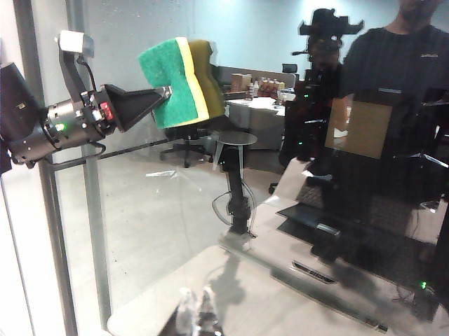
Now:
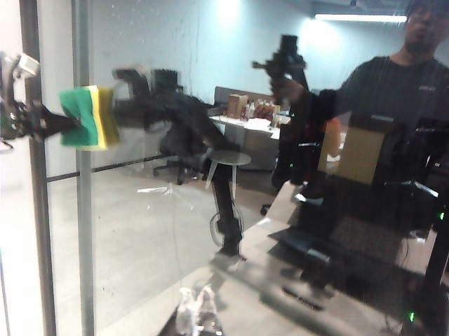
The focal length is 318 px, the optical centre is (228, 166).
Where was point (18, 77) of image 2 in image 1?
moved
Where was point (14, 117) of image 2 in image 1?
moved
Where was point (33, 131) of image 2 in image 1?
moved
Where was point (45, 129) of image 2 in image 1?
moved
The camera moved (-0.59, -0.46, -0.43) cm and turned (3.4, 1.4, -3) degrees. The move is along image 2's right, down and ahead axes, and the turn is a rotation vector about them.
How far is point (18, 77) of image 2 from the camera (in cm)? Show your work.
In image 1: it moved, so can't triangulate
Depth by eye ≈ 47.4 cm
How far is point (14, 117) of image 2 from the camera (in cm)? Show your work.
In image 1: it moved, so can't triangulate
Depth by eye ≈ 46.5 cm
